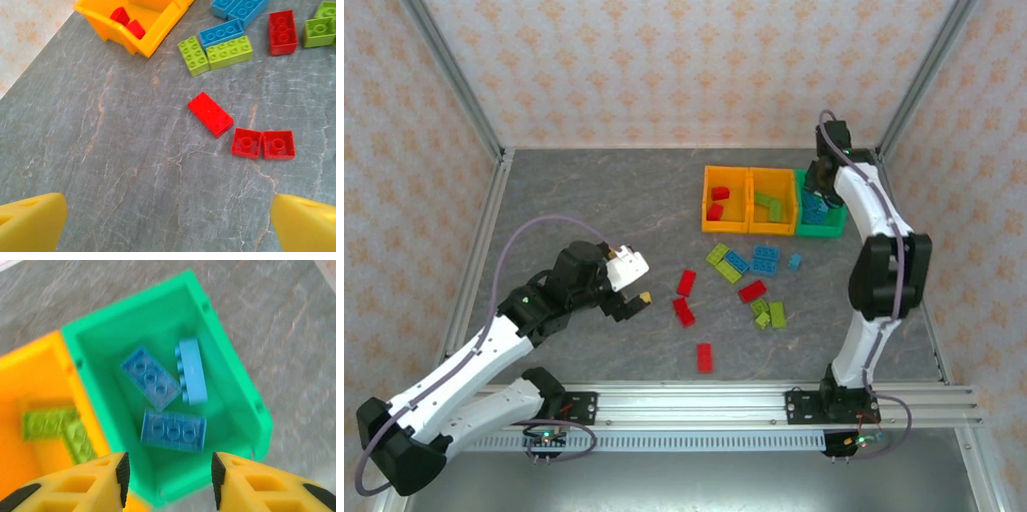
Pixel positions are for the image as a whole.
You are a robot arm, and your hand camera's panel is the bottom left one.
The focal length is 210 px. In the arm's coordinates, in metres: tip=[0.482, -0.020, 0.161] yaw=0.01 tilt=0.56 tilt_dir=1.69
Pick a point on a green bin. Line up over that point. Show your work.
Green bin: at (231, 392)
Spot straight below the gripper: (179, 431)
Gap right in the picture ≈ 0.048 m
Gap up in the picture ≈ 0.038 m
Picture right, in the arm's axes = (cos(yaw), sin(yaw)) = (cos(0.01), sin(0.01)) = (1.000, 0.010)
Picture up, in the arm's axes = (-sin(yaw), cos(yaw)) = (-0.010, 1.000)
Move = gap right × picture right + gap up × picture up = 0.048 × (1.000, 0.010) + 0.038 × (-0.010, 1.000) = (0.048, 0.038) m
Goal = tip + move = (0.482, -0.020) + (0.048, 0.038) = (0.530, 0.018) m
Length of the move = √(0.048² + 0.038²) = 0.061 m
Lined up before moving (within 0.02 m)? 0.061 ≥ 0.02, so no
